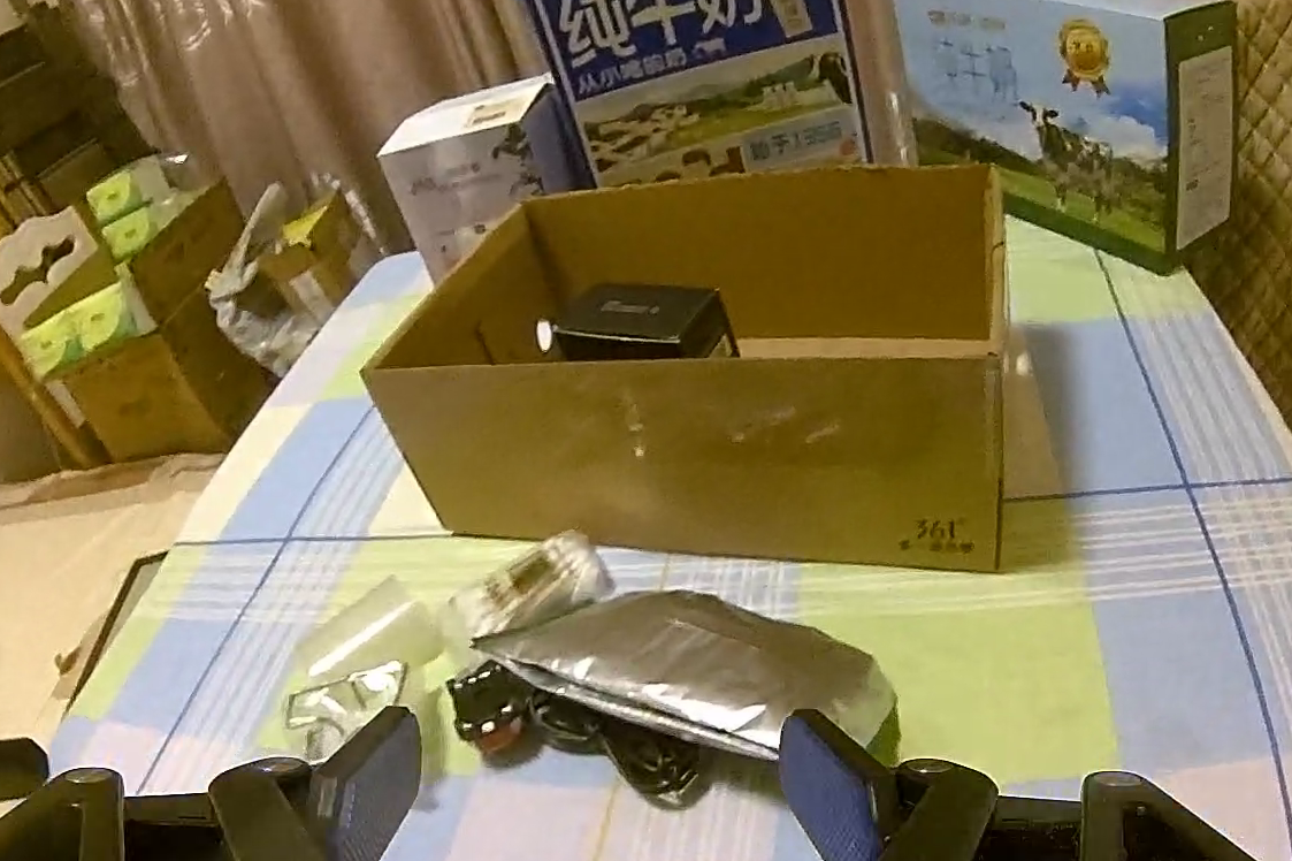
> From which side should air be blown at the brown cardboard box at (170, 390) to move it away from the photo's middle, left or right?
right
> For the slowest grab of the brown cardboard box at (170, 390), should the gripper parked at the left or right edge of the picture be used?
right
